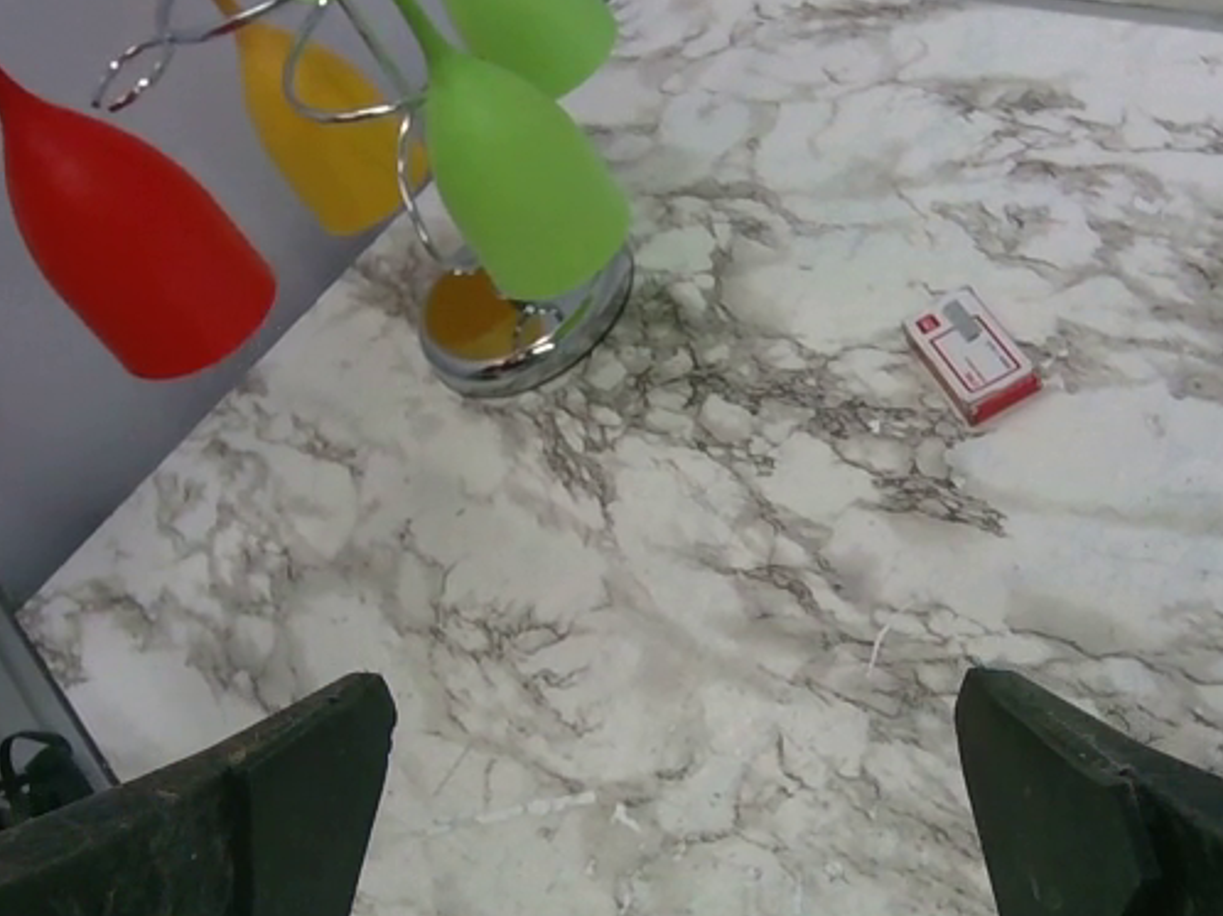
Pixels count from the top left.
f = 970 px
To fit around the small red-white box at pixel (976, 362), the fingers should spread 0.039 m.
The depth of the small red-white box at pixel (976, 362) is 0.459 m.
